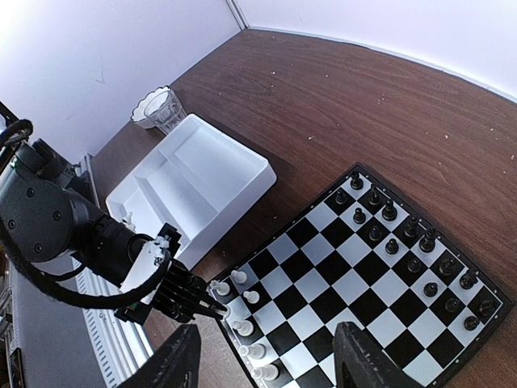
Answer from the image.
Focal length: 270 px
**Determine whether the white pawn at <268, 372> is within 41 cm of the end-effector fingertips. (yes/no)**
Yes

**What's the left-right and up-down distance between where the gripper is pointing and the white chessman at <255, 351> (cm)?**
Move 1.0 cm to the left and 19.2 cm down to align with the white chessman at <255, 351>.

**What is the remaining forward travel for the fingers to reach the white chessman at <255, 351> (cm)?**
Looks like 12.0 cm.

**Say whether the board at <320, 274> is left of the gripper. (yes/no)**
No

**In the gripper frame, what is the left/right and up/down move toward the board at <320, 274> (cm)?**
In gripper coordinates, pointing the fingers straight at the board at <320, 274> calls for a shift of 6.5 cm to the right and 12.4 cm down.

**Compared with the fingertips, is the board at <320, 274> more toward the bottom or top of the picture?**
The board at <320, 274> is closer to the top edge than the fingertips.

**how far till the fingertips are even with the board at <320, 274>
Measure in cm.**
Estimated 18.0 cm.

